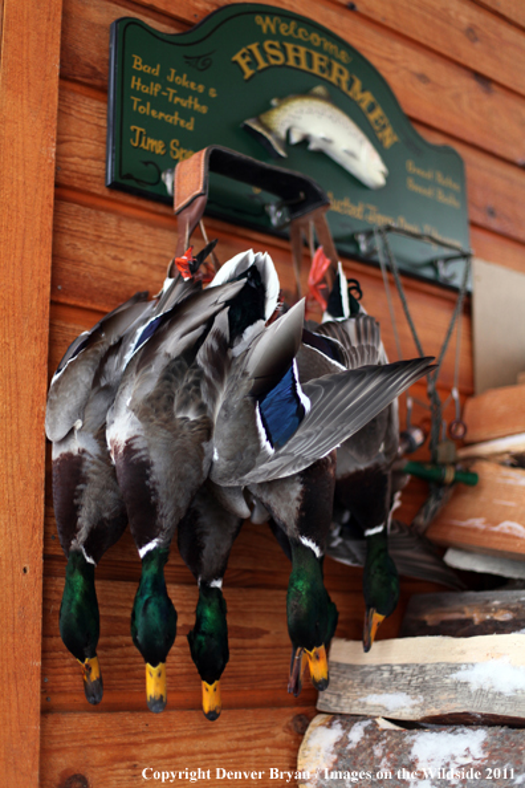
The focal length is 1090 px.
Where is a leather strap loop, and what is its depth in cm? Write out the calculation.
Position in the image: (260, 178)
Opposite edges: (175, 175), (325, 218)
Apparent span = √((325 - 175)² + (218 - 175)²) = 156 px
Real span ≈ 20.5 cm
Depth = focal length × real span / apparent span = 1090 × 20.5 / 156 = 143.2 cm
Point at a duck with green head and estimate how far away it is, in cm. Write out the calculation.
Position in the image: (93, 462)
Opposite edges: (89, 701), (173, 263)
Apparent span = √((173 - 89)² + (701 - 263)²) = 446 px
Real span ≈ 51.0 cm
Depth = focal length × real span / apparent span = 1090 × 51.0 / 446 = 124.6 cm
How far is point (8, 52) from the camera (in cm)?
138.1
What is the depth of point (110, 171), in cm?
144.7
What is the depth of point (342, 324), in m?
1.404
